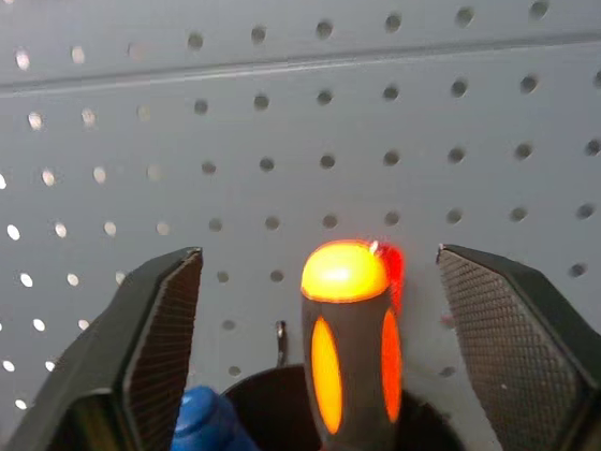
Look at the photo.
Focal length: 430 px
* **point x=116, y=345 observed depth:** 2.6in
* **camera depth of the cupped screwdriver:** 4.4in
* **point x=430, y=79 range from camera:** 6.2in
